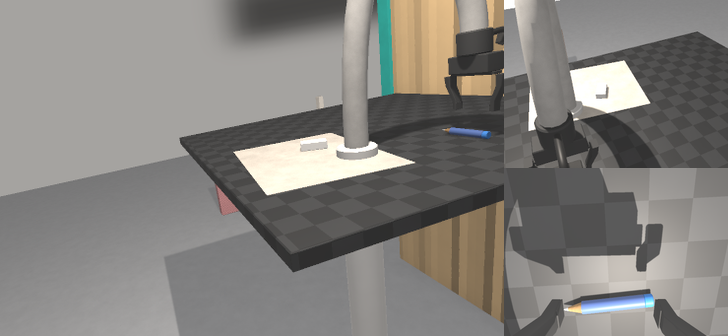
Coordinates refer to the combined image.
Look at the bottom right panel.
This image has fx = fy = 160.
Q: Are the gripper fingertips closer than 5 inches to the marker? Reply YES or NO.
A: YES
